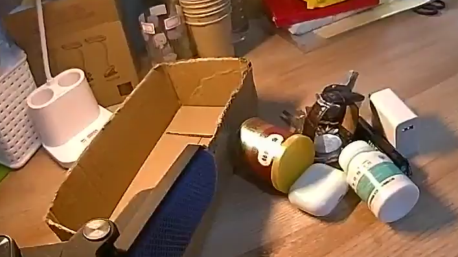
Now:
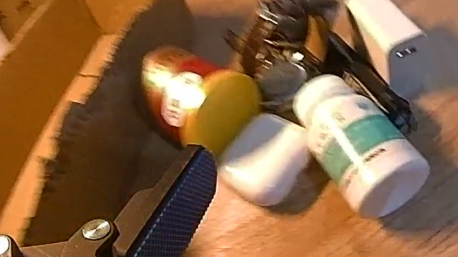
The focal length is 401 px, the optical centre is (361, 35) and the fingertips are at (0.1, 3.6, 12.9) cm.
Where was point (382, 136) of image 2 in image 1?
[393, 172]
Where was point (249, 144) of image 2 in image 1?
[309, 180]
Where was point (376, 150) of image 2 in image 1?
[389, 179]
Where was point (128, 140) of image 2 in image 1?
[219, 179]
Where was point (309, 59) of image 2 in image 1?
[344, 132]
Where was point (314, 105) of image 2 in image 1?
[351, 157]
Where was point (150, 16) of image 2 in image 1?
[238, 97]
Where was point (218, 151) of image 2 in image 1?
[288, 184]
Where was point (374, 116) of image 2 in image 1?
[387, 162]
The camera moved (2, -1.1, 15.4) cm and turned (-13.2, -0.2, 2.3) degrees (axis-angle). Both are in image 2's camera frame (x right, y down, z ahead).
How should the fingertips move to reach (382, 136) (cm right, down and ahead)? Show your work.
Match in image 1: (393, 172)
Lens distortion: too large to triangulate
Estimated depth ≈ 18.8 cm
Right of the camera ≈ 1.0 cm
Down from the camera ≈ 4.9 cm
From the fingertips = (right, down, depth) - fingertips = (1.0, 4.9, 18.8) - (0.1, 3.6, 12.9) = (0.9, 1.3, 5.9) cm
Would the fingertips close on that exact spot? no
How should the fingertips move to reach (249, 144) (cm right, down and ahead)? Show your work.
Match in image 1: (309, 180)
Lens distortion: small
Without the rotation = (309, 180) rotated by (13.2, 0.2, -2.3) degrees = (317, 84)
Shift in x = 317 - 249 = 68 px
Pixels from centre = 317 - 361 = -44 px
Depth = (focal length * move right - pixels from centre * move ahead) / shift = (401 * 2 - (-44) * 15.4) / 68 = (802 - (-677.6)) / 68 = 1479.6 / 68 = 21.8 cm
Right of the camera ≈ -6.4 cm
Down from the camera ≈ 6.2 cm
From the fingertips = (right, down, depth) - fingertips = (-6.4, 6.2, 21.8) - (0.1, 3.6, 12.9) = (-6.5, 2.6, 8.9) cm
Would the fingertips close on that exact spot? no
